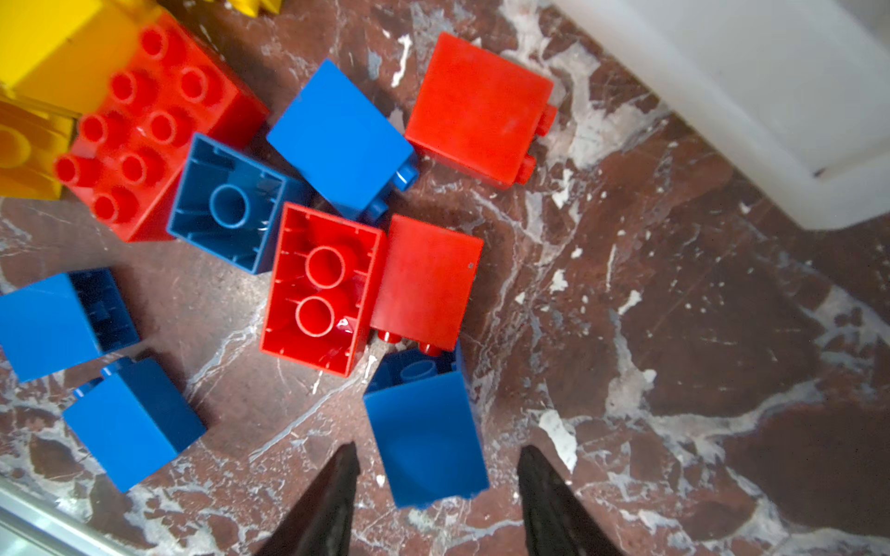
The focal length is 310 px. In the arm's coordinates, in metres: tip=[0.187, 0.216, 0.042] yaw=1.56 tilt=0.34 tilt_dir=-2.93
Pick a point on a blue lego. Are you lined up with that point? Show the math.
Blue lego: at (427, 433)
Spot straight below the gripper: (431, 442)
Offset right in the image ≈ -0.002 m
Offset up in the image ≈ 0.003 m
Image right, in the arm's axes = (cos(yaw), sin(yaw)) = (cos(1.56), sin(1.56)) = (0.011, 1.000)
Image up, in the arm's axes = (-sin(yaw), cos(yaw)) = (-1.000, 0.011)
Move = offset right × image right + offset up × image up = -0.002 × (0.011, 1.000) + 0.003 × (-1.000, 0.011) = (-0.003, -0.002) m
Target = tip + move = (0.187, 0.216) + (-0.003, -0.002) = (0.184, 0.214) m
Distance to move = √((-0.003)² + (-0.002)²) = 0.004 m
Lined up (within 0.02 m)? 0.004 < 0.02, so yes
